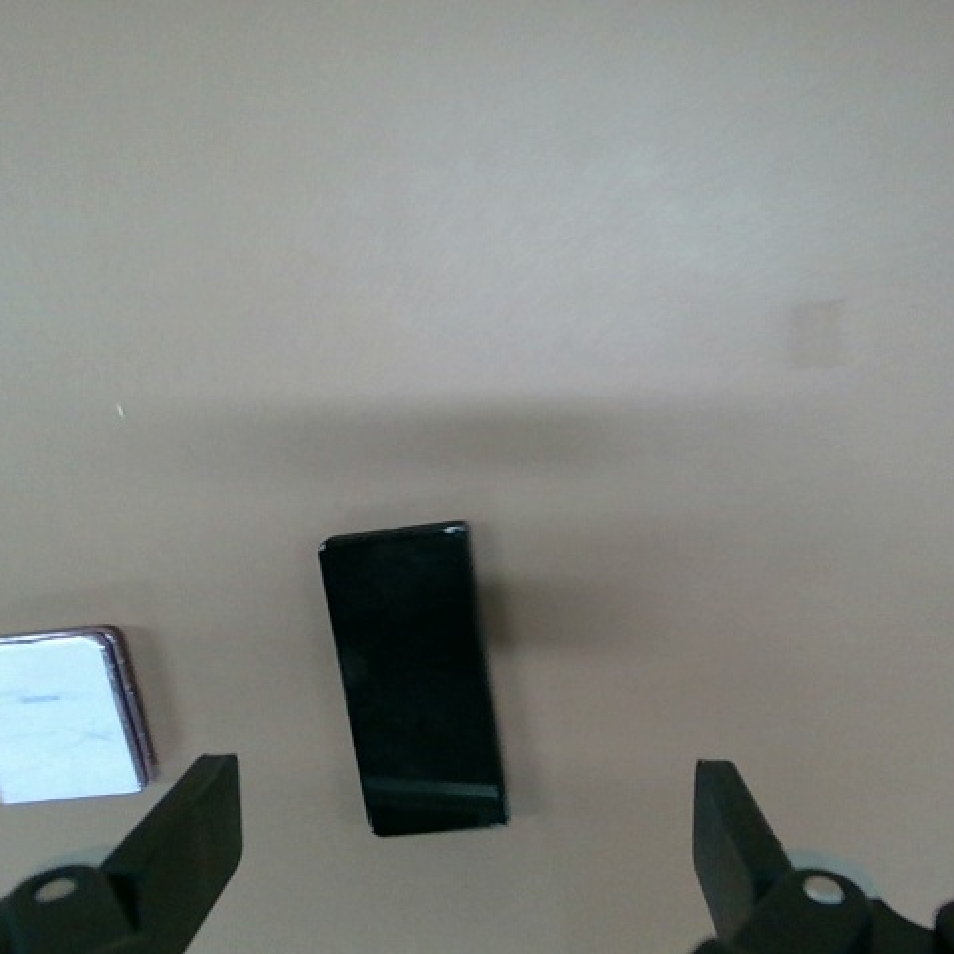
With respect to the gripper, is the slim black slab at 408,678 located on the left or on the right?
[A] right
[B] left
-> B
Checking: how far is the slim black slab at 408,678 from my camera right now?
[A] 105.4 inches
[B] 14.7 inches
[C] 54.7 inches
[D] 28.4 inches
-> B
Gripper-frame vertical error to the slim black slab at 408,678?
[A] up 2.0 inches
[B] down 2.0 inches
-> B
